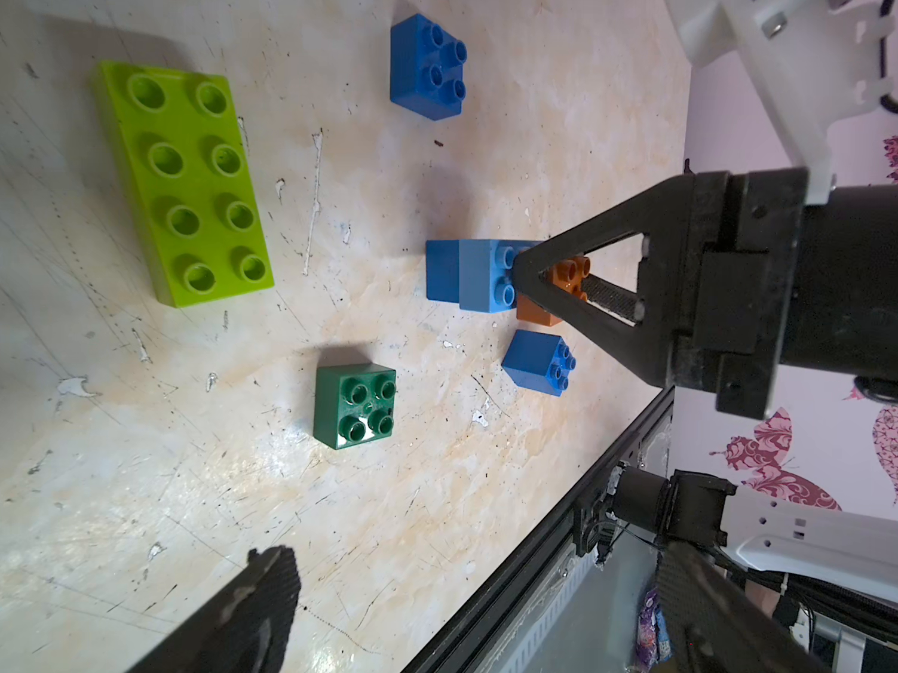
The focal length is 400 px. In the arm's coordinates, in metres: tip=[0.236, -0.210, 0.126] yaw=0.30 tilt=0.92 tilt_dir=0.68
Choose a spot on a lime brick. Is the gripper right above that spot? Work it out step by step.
Lime brick: at (187, 180)
Spot straight below the gripper: (258, 442)
Offset right in the image ≈ -0.022 m
Offset up in the image ≈ 0.092 m
Image right, in the arm's axes = (cos(yaw), sin(yaw)) = (cos(0.30), sin(0.30)) = (0.955, 0.296)
Image up, in the arm's axes = (-sin(yaw), cos(yaw)) = (-0.296, 0.955)
Move = offset right × image right + offset up × image up = -0.022 × (0.955, 0.296) + 0.092 × (-0.296, 0.955) = (-0.048, 0.081) m
Goal = tip + move = (0.236, -0.210) + (-0.048, 0.081) = (0.188, -0.129) m
Length of the move = √((-0.048)² + 0.081²) = 0.094 m
Lined up (within 0.02 m)? 0.094 ≥ 0.02, so no
